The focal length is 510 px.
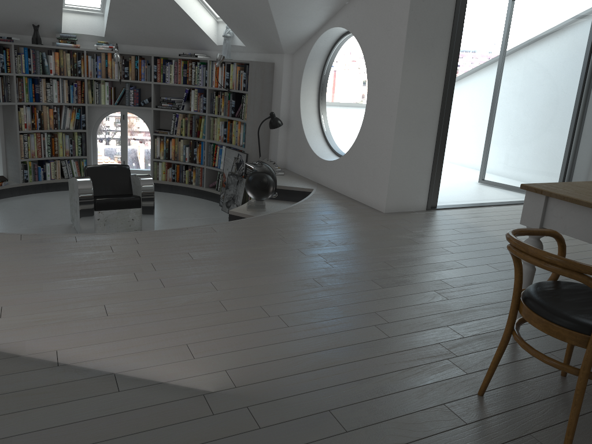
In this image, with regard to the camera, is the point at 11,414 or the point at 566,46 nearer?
the point at 11,414

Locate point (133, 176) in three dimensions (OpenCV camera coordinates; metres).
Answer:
(-1.94, -0.36, 6.10)

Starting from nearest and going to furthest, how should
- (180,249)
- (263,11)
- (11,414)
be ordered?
1. (11,414)
2. (180,249)
3. (263,11)

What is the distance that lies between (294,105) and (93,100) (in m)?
3.14

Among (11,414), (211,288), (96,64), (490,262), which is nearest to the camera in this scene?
(11,414)

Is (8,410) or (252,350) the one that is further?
(252,350)

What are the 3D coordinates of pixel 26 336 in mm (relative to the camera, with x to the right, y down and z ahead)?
(-1225, 588, 2327)

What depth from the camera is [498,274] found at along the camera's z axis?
357 centimetres

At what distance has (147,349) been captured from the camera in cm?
230

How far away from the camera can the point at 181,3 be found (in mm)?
6768

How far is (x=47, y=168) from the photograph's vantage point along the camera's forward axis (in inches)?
291

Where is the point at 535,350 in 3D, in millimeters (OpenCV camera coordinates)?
(885, 533, 1897)

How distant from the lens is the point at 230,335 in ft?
8.12

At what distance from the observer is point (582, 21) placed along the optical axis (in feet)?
78.0

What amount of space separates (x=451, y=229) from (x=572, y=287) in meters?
2.52

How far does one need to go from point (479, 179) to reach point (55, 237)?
531 cm

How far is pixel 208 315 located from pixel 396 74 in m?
3.05

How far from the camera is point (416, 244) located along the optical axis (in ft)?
13.4

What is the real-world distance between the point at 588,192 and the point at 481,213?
114 inches

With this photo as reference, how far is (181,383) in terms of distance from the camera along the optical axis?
2.07 meters

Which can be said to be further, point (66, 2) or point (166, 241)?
point (66, 2)

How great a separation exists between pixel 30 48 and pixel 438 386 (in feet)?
22.8

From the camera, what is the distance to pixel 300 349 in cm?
239
